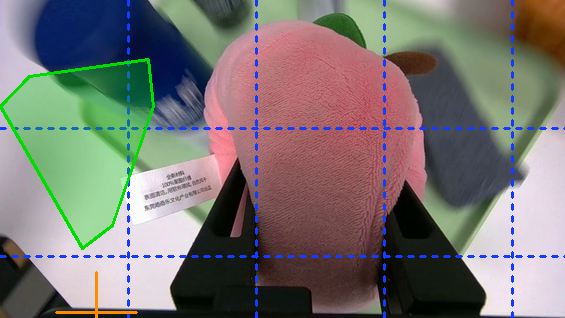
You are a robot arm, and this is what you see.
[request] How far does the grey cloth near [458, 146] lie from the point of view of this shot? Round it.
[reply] Approx. 20cm
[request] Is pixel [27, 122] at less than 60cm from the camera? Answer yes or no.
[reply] Yes
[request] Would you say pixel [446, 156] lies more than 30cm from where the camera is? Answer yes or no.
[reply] No
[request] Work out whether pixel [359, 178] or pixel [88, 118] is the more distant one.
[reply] Pixel [88, 118]
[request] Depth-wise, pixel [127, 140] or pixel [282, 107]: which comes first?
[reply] Pixel [282, 107]
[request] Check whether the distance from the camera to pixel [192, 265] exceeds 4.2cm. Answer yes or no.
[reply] Yes
